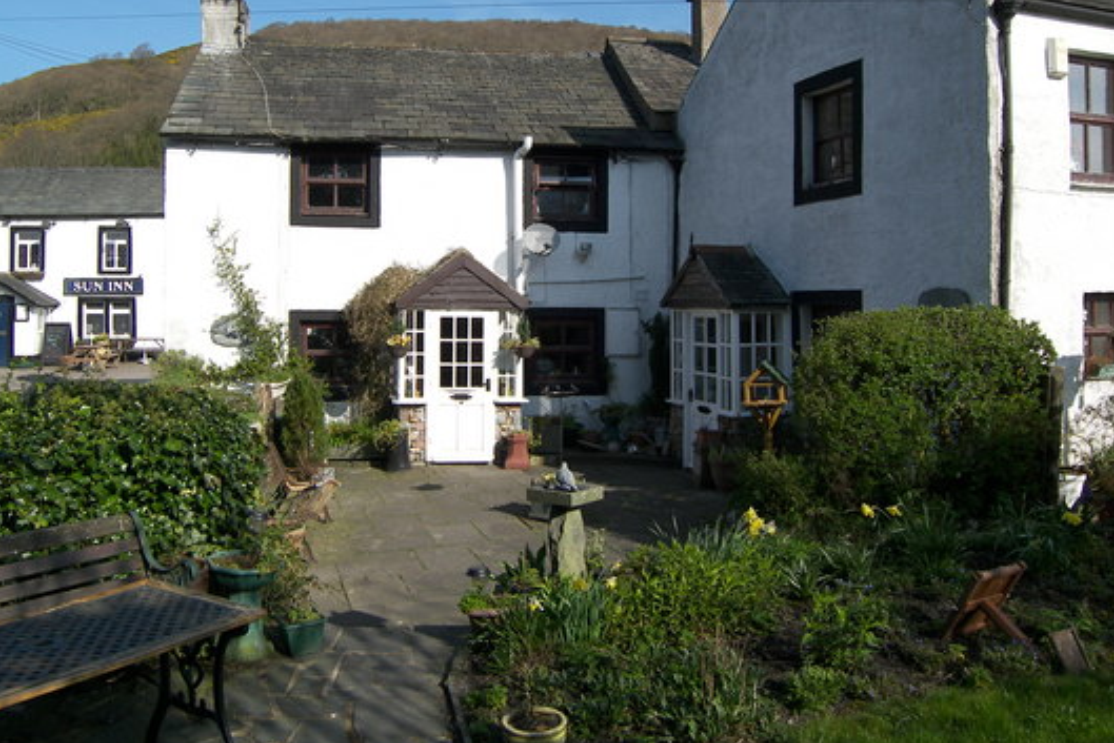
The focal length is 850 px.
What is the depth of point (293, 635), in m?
5.64
